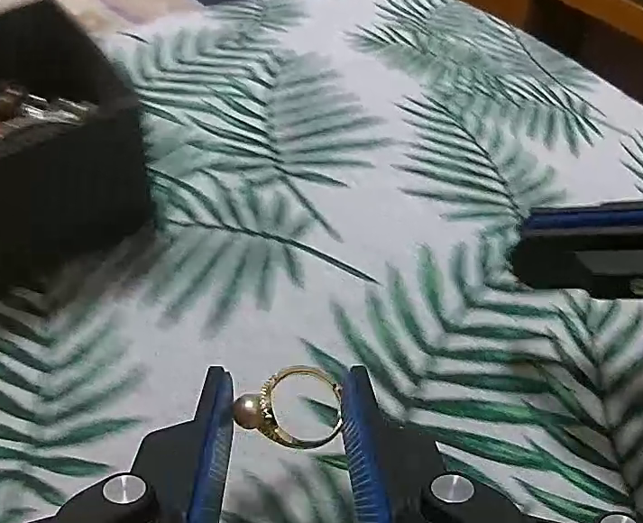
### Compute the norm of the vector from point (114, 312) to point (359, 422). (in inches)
Point (359, 422) lies at a distance from point (114, 312) of about 4.3 in.

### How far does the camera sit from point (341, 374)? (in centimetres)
In this image, the depth of point (341, 374) is roughly 17.0 cm.

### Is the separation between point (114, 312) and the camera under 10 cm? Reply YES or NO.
NO

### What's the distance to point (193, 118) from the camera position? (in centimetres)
The range from the camera to point (193, 118) is 25.5 cm.

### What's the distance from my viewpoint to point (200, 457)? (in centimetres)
Point (200, 457) sits 8.9 cm from the camera.

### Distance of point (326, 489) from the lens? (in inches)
Measured from the camera, point (326, 489) is 5.7 in away.

